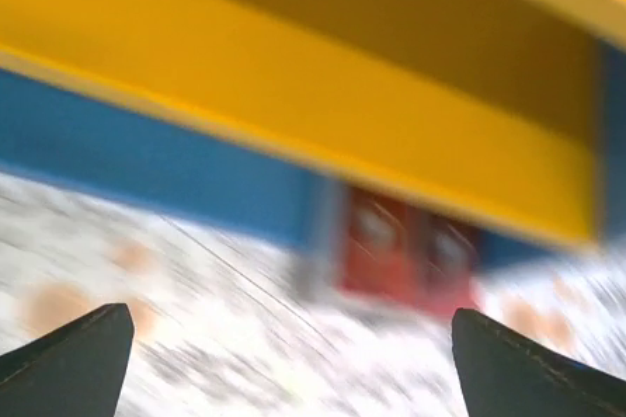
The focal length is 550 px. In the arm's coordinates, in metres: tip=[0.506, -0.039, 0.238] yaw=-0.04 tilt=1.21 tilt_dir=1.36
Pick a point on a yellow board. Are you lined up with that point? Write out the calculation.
Yellow board: at (308, 37)
Spot straight below the gripper: (151, 375)
Error right in the picture ≈ 0.036 m
Error up in the picture ≈ 0.150 m
Picture right, in the arm's axes = (cos(yaw), sin(yaw)) = (cos(-0.04), sin(-0.04)) = (0.999, -0.040)
Picture up, in the arm's axes = (-sin(yaw), cos(yaw)) = (0.040, 0.999)
Move = error right · picture right + error up · picture up = 0.036 · (0.999, -0.040) + 0.150 · (0.040, 0.999) = (0.042, 0.148) m
New position = tip + move = (0.506, -0.039) + (0.042, 0.148) = (0.548, 0.109) m
Distance to move = √(0.042² + 0.148²) = 0.154 m
Lined up (within 0.02 m)? 0.154 ≥ 0.02, so no
